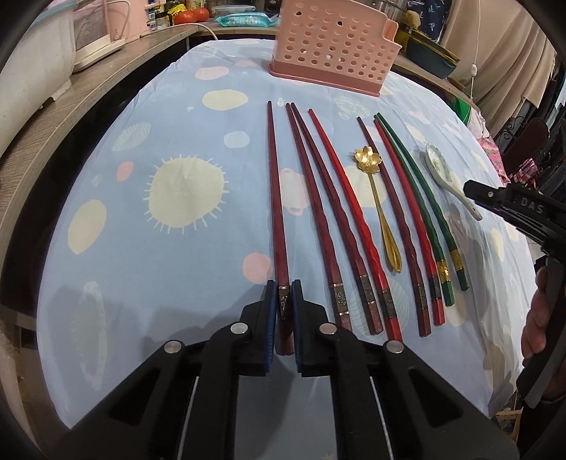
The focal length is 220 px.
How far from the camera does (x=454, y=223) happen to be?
0.17 m

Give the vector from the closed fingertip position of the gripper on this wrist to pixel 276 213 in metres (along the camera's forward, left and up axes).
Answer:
(0.017, 0.005, 0.046)

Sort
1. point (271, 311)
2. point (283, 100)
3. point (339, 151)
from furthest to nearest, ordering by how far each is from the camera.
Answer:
point (283, 100) → point (339, 151) → point (271, 311)

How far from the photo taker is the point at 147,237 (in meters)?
0.12

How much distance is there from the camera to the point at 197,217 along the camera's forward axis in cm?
13.6

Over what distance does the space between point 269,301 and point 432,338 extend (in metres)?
0.13

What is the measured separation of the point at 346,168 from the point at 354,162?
0.54 inches

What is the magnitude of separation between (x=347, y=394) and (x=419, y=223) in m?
0.16

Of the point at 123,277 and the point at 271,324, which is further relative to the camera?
the point at 123,277

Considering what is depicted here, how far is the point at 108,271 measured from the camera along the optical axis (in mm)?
108

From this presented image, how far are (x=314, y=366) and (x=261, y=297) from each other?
6.4 centimetres

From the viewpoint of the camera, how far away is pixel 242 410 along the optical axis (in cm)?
8.6

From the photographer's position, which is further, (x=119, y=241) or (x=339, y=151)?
(x=339, y=151)

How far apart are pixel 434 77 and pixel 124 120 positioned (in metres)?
0.93

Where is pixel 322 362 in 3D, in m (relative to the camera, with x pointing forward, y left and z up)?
(0.062, -0.013, -0.044)

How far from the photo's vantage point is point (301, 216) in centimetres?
15.0

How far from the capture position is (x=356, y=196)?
0.17 meters

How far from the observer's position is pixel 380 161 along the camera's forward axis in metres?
0.18

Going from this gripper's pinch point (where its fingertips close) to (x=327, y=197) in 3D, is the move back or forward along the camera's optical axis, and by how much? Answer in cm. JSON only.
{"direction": "forward", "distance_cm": 3.1}

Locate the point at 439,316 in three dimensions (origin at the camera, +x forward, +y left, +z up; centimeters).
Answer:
(12.2, -11.7, -6.5)

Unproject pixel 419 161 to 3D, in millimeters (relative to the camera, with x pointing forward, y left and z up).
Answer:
(210, -158, 79)

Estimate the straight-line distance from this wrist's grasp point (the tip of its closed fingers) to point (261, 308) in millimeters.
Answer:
40

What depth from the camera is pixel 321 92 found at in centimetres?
24.4

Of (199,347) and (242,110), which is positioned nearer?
(199,347)

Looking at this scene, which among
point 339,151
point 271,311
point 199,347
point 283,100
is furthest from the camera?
point 283,100

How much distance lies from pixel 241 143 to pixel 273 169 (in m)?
0.04

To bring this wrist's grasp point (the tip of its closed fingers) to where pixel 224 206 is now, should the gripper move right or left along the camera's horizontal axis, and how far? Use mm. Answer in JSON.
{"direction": "left", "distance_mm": 40}
